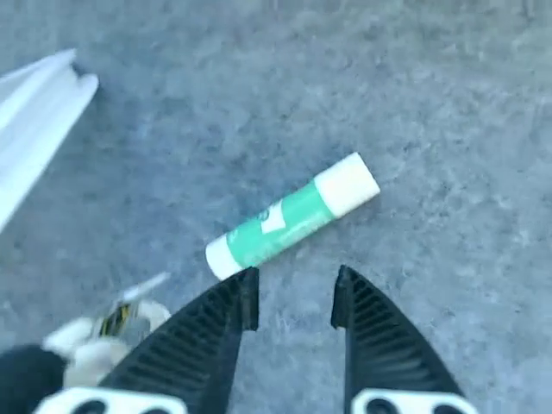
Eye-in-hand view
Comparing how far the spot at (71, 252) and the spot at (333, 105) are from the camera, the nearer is the spot at (333, 105).
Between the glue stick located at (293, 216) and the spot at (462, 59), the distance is ten centimetres.
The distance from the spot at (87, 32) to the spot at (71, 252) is eleven centimetres.
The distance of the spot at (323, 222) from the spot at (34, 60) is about seventeen centimetres.
